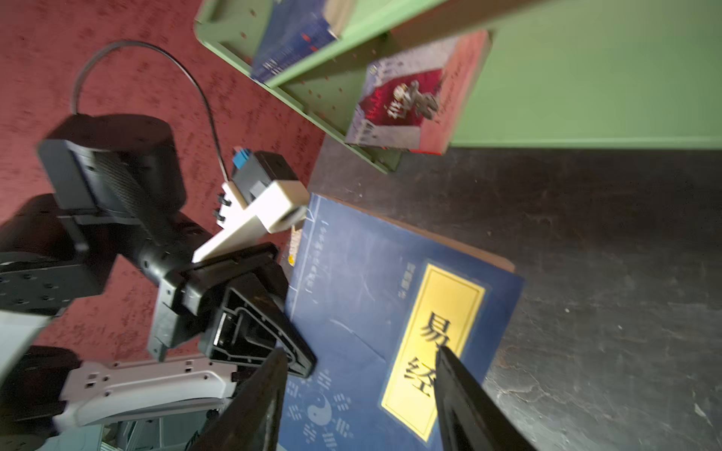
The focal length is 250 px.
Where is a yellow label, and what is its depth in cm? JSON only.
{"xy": [447, 303], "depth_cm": 13.4}
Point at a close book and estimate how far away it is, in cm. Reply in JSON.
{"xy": [419, 83], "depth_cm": 32.7}
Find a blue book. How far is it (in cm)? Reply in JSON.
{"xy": [395, 292], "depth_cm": 14.6}
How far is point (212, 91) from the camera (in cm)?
61.5
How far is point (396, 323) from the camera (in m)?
0.147
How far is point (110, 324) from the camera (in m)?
0.558
